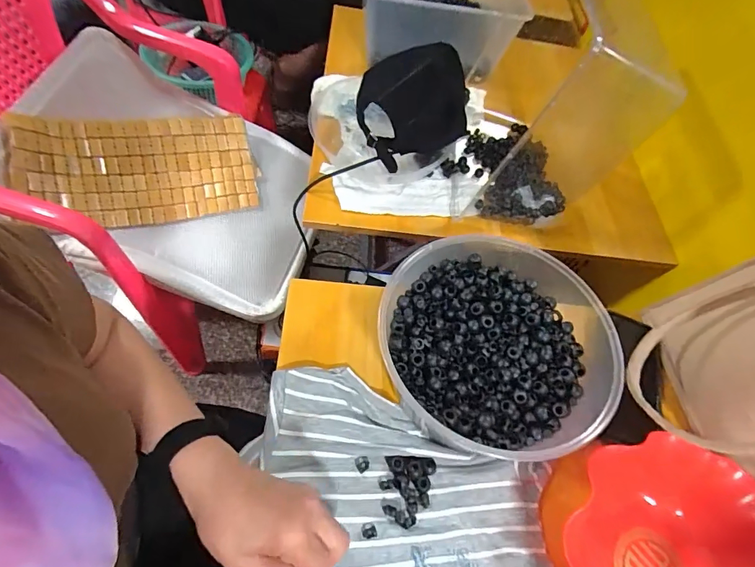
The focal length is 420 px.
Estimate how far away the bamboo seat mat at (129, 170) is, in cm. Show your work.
Opposite edges: (6, 170), (256, 173)
Physical span ≈ 42.7 cm
Span in pixels = √((256 - 6)² + (173 - 170)²) = 250 px
Depth = focal length × physical span / span in pixels = 420 × 42.7 / 250 = 71.7 cm
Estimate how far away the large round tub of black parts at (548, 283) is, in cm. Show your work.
Opposite edges: (379, 347), (622, 349)
Physical span ≈ 24.5 cm
Span in pixels = √((622 - 379)² + (349 - 347)²) = 243 px
Depth = focal length × physical span / span in pixels = 420 × 24.5 / 243 = 42.3 cm
